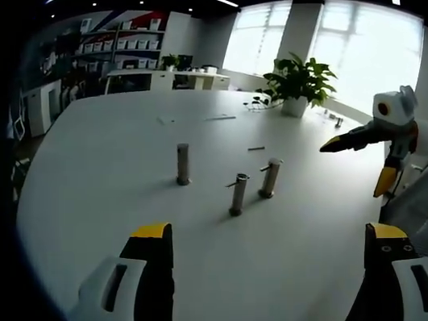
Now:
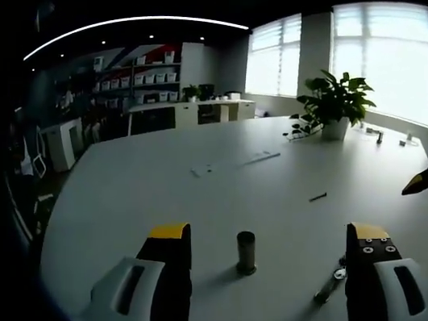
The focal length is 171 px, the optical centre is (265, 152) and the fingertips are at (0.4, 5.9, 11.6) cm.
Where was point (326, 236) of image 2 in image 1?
[253, 174]
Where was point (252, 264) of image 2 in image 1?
[186, 178]
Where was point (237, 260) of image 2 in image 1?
[178, 176]
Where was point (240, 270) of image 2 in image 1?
[178, 181]
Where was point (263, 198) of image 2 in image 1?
[211, 143]
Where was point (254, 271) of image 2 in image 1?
[187, 183]
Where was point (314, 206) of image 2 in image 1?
[251, 154]
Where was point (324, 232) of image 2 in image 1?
[253, 171]
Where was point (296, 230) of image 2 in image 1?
[230, 166]
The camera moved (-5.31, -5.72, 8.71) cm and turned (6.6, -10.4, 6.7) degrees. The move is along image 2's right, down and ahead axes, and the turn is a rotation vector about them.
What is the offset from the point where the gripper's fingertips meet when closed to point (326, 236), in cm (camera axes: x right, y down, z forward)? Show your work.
Match in image 1: (253, 174)
Lens distortion: too large to triangulate
Depth ≈ 24.3 cm
Right of the camera ≈ 9.9 cm
Down from the camera ≈ 13.8 cm
Offset = (right, down, depth) - fingertips = (9.9, 13.8, 24.3) - (0.4, 5.9, 11.6) = (9.5, 7.9, 12.7) cm
Is that point where the fingertips would close? no
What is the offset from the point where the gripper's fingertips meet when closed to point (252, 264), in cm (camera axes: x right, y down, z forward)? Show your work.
Match in image 1: (186, 178)
Lens distortion: too large to triangulate
Depth ≈ 17.3 cm
Right of the camera ≈ -1.5 cm
Down from the camera ≈ 13.4 cm
Offset = (right, down, depth) - fingertips = (-1.5, 13.4, 17.3) - (0.4, 5.9, 11.6) = (-1.9, 7.5, 5.7) cm
Is that point where the fingertips would close? no
